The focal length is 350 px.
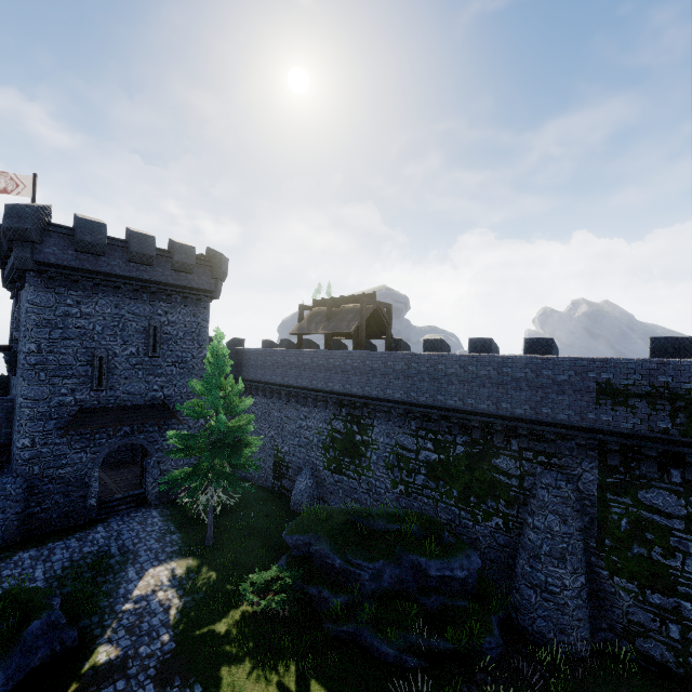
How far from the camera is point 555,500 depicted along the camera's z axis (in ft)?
43.0

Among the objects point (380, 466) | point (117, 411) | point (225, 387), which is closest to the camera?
point (225, 387)

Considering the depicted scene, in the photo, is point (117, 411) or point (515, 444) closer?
point (515, 444)

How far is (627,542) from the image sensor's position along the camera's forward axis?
39.8 feet

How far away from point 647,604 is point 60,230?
30318 mm

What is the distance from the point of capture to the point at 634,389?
465 inches

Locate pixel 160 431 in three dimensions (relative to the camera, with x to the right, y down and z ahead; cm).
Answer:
(-1223, 567, 2281)

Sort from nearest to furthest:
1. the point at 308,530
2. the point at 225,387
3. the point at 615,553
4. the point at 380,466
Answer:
1. the point at 615,553
2. the point at 308,530
3. the point at 225,387
4. the point at 380,466

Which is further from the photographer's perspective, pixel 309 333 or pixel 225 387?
pixel 309 333

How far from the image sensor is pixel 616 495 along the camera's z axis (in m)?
12.4

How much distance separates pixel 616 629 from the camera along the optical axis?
12211 mm

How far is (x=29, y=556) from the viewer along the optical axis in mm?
15930

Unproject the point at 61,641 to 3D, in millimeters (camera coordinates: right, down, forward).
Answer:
(-8710, 9041, 10578)

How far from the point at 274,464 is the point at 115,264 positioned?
1703 cm

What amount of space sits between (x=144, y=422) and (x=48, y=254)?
34.7 feet

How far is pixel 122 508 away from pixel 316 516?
13234 millimetres

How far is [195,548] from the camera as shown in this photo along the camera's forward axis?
17.2 metres

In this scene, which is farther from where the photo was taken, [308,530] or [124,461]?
[124,461]

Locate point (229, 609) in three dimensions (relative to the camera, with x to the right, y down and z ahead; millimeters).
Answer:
(-4396, 9958, 13086)

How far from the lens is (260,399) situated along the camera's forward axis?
27844 mm

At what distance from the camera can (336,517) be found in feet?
53.2

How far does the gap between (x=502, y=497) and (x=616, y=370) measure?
6966 mm

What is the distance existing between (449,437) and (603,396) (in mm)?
6644
